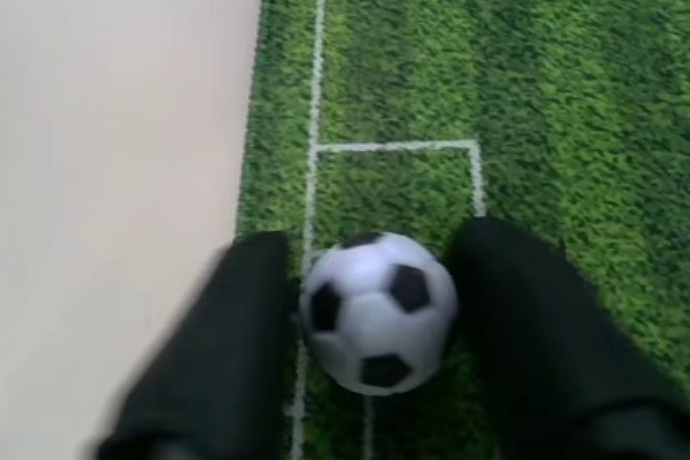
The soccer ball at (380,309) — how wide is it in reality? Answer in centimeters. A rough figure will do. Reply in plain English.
Measured across, the soccer ball at (380,309) comes to 2 cm.
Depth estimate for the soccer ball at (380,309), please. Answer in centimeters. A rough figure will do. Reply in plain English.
In this image, the depth of the soccer ball at (380,309) is roughly 8 cm.
